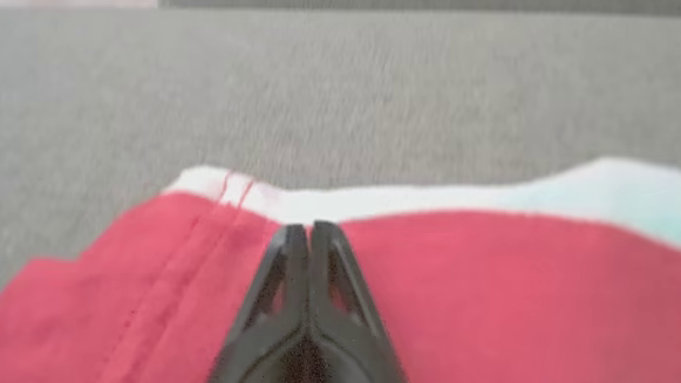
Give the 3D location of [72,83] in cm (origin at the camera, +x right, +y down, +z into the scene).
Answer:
(-10.5, -4.2, 22.0)

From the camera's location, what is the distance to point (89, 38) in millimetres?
252

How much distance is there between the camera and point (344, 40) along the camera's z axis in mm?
236

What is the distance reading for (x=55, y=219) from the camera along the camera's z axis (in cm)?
16.3

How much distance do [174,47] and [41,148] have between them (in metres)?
0.075

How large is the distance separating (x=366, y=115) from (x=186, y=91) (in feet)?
0.225

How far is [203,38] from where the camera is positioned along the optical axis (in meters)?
0.245

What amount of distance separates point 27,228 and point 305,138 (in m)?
0.087

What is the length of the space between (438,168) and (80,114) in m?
0.128

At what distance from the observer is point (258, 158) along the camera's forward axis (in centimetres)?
17.7

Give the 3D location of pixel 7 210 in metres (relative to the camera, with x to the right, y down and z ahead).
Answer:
(-0.100, 0.006, 0.167)

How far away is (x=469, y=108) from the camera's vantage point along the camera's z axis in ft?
0.631

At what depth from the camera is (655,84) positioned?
200 mm

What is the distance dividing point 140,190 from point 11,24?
165 millimetres

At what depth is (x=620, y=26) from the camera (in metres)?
0.237

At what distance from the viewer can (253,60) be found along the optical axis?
22.6 centimetres

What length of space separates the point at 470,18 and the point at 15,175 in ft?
0.620

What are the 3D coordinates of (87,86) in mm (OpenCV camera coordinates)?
(-98, -41, 217)
